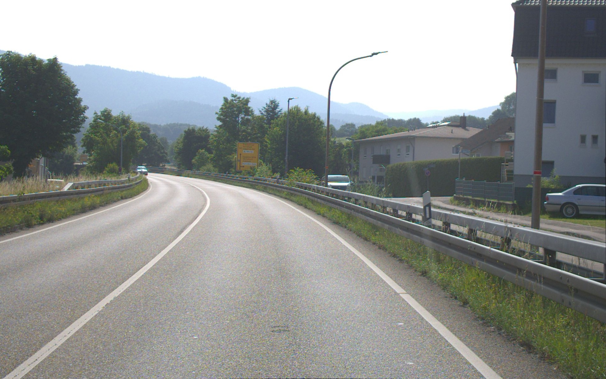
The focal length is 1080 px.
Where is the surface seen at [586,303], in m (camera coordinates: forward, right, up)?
(9.02, 2.38, -0.97)

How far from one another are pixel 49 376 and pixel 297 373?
188 cm

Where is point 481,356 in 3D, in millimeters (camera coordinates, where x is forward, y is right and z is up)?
(9180, 1529, -1436)

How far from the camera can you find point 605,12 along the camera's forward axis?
182 ft

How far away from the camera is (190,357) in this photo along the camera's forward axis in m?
8.96

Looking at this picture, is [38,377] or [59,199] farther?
[59,199]

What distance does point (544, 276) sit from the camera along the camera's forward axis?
10.2 metres

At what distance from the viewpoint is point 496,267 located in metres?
12.5

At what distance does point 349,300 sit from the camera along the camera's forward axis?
13017 mm

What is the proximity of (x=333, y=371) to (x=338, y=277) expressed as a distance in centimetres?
734

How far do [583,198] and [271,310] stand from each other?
34925 millimetres

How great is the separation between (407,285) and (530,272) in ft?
13.6

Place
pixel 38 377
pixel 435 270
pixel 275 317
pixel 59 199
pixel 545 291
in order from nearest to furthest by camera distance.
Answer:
pixel 38 377
pixel 545 291
pixel 275 317
pixel 435 270
pixel 59 199

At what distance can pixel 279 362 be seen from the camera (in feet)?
28.9

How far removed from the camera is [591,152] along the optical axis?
55262mm

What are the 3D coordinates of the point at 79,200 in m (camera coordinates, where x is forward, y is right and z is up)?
(36.71, -7.53, -0.49)

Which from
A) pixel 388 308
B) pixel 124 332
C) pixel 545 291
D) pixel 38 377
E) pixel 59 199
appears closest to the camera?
pixel 38 377

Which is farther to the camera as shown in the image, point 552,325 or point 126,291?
point 126,291

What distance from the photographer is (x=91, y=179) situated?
45734 millimetres

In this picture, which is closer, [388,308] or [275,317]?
[275,317]

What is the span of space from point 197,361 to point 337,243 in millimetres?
14607

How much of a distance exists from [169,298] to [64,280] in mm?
2686

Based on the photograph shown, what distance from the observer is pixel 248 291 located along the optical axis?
1404 cm
